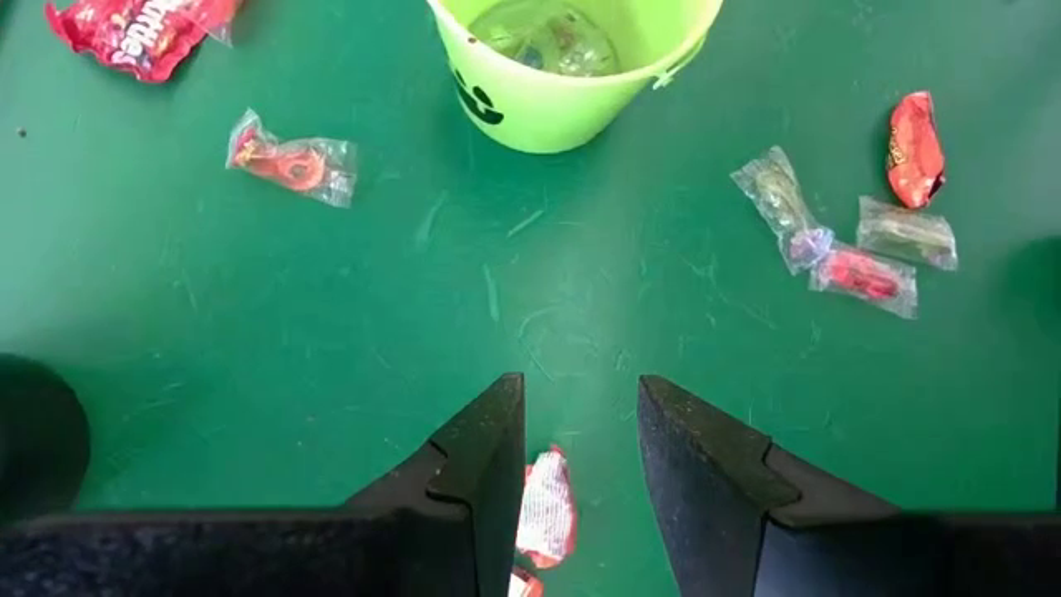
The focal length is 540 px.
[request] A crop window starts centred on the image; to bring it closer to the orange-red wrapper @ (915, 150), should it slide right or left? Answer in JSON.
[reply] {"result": "right"}
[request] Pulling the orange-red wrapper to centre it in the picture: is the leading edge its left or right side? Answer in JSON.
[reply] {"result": "left"}
